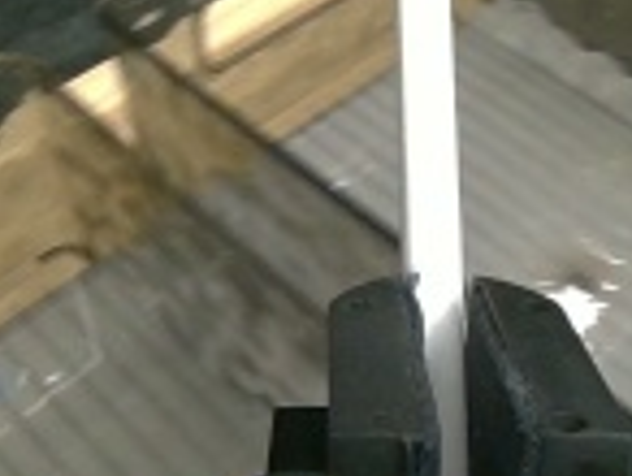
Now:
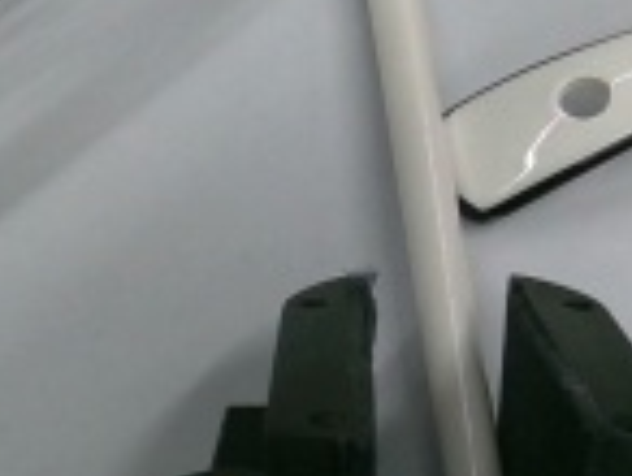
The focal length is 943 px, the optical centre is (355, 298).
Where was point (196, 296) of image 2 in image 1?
out of view
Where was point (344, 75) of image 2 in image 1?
out of view
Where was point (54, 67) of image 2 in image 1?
out of view
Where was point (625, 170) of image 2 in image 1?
out of view
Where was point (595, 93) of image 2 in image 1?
out of view
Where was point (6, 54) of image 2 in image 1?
out of view
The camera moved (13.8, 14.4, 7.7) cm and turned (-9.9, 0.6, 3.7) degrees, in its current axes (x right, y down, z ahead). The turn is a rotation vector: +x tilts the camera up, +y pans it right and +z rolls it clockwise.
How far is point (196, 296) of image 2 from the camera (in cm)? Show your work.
In image 1: out of view, so can't triangulate
Depth by eye ≈ 12.2 cm
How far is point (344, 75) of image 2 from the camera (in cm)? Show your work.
In image 1: out of view, so can't triangulate
Depth by eye ≈ 13.7 cm
